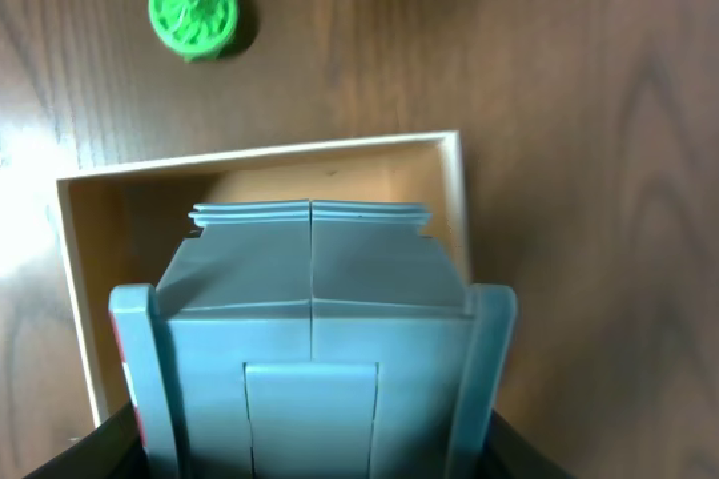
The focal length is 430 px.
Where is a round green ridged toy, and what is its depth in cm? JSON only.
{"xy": [193, 21], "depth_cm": 25.5}
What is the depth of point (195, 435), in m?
0.071
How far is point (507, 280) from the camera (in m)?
0.327
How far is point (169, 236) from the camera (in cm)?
28.9
